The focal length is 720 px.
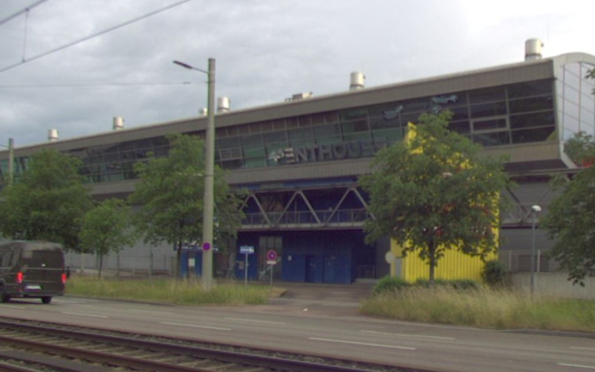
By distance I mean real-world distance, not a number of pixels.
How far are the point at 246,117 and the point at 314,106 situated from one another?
322 inches

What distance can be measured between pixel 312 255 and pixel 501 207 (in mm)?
35734

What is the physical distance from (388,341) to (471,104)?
38548 mm

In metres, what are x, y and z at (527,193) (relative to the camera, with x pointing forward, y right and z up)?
(52.61, 17.18, -0.57)

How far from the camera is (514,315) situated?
20.1 metres

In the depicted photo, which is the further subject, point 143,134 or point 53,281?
point 143,134

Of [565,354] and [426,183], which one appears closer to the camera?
[565,354]

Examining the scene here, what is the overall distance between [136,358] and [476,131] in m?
42.9

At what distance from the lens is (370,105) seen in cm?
5703

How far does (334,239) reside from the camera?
60698 mm

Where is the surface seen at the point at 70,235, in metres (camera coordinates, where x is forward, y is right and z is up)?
(52.08, -15.79, -3.44)

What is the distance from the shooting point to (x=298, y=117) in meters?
62.4

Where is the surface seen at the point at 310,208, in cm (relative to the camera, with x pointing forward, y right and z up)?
(5840, 116, -176)

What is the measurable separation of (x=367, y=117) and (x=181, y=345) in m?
46.0

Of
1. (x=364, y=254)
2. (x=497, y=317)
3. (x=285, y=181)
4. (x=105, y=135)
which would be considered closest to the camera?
(x=497, y=317)

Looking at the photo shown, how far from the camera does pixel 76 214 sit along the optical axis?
5195 cm

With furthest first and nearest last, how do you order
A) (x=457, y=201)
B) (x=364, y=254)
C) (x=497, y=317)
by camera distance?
(x=364, y=254) → (x=457, y=201) → (x=497, y=317)

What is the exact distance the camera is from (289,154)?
2496 inches

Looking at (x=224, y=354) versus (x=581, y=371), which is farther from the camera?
(x=224, y=354)

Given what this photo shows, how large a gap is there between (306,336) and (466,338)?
391 cm

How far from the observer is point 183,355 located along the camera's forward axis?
1203cm

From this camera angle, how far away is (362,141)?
5767 cm

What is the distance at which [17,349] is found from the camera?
12.9 m
